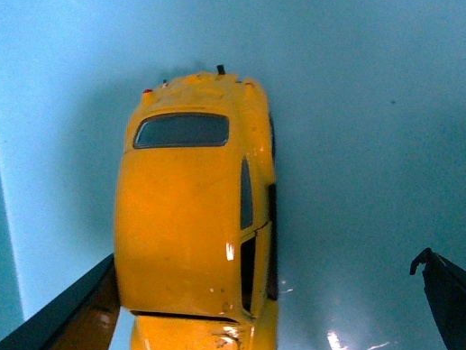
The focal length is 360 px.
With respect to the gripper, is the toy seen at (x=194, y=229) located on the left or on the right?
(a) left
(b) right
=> (a)
